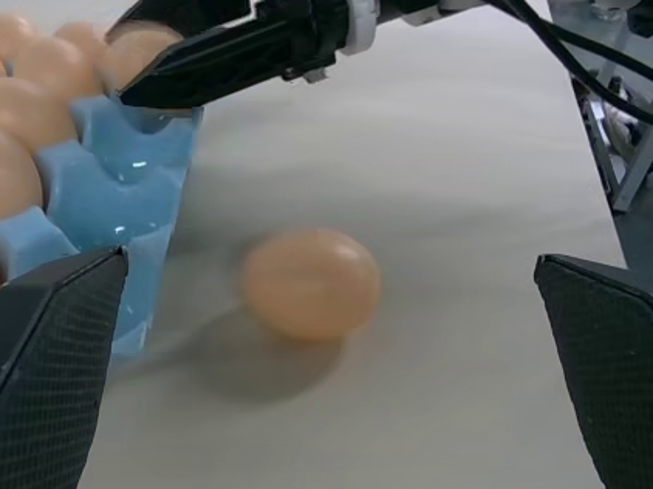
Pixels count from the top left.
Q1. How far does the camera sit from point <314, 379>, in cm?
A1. roughly 20.9 centimeters

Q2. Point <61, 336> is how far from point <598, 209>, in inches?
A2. roughly 12.4 inches

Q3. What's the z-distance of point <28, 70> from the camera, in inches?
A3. roughly 10.8 inches

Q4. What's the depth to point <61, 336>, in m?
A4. roughly 0.073 meters

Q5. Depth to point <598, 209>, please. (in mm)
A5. roughly 331 millimeters

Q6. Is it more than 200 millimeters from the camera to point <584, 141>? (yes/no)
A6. yes

